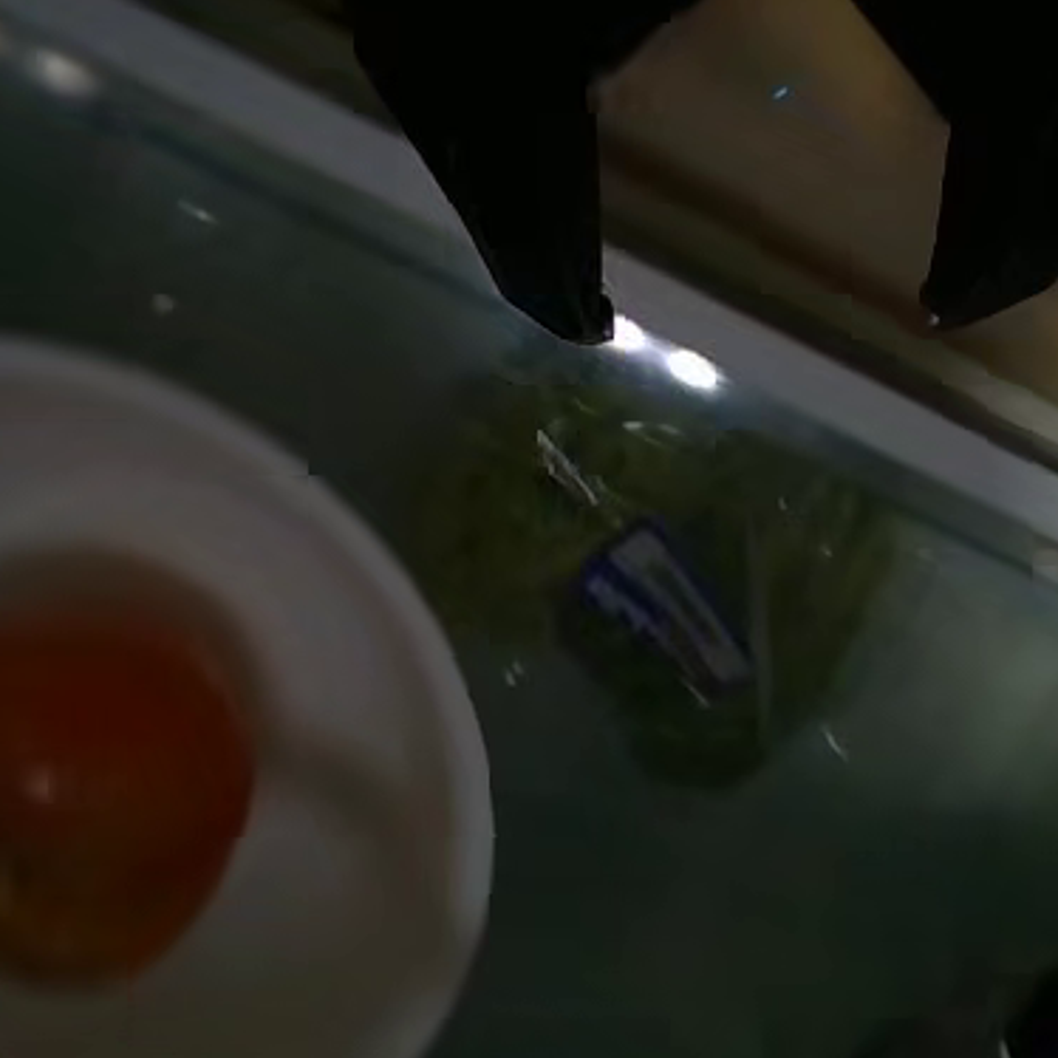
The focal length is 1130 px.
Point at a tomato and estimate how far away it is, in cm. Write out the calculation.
Position in the image: (43, 725)
Edges: (38, 615), (38, 977)
Apparent span = 977 − 615 = 362 px
Real span ≈ 6.5 cm
Distance from the camera = focal length × real span ÷ apparent span = 1130 × 6.5 ÷ 362 = 20.3 cm
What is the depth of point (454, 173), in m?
0.086
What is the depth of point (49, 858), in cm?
19.6
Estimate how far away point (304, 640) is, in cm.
21.8
